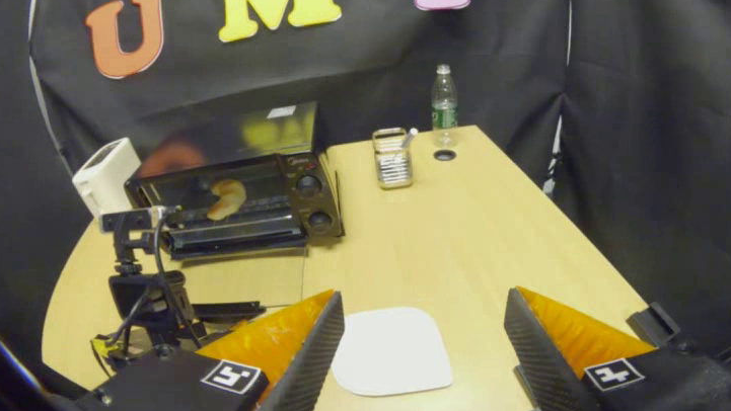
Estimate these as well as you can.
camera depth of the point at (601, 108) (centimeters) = 74.9
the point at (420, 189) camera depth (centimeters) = 64.4
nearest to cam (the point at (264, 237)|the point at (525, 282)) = point at (525, 282)
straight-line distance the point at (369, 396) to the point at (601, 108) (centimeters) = 101.8
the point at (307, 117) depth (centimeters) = 54.7
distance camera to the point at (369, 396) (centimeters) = 32.2
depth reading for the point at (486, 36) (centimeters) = 79.8
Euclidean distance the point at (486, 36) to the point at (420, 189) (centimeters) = 60.8
